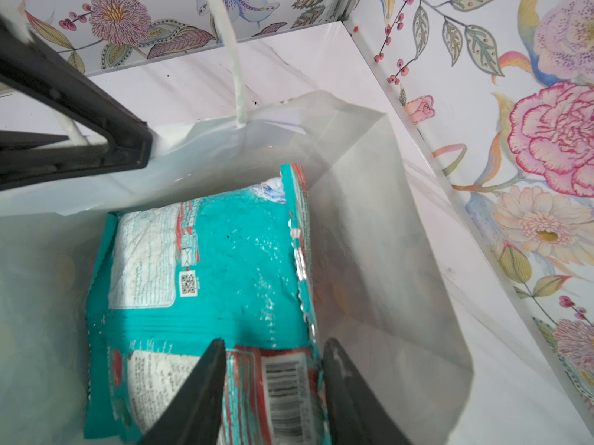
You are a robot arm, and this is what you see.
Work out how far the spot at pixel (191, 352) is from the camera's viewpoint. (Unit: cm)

Roughly 11.7cm.

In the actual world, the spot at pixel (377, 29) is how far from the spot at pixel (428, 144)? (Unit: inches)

My estimate is 9.8in.

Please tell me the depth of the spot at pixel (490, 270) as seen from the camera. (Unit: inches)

18.6in, roughly.

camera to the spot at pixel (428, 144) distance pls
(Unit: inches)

I'd estimate 20.9in.

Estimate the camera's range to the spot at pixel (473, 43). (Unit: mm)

Roughly 406mm.

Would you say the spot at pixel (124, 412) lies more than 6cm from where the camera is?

Yes

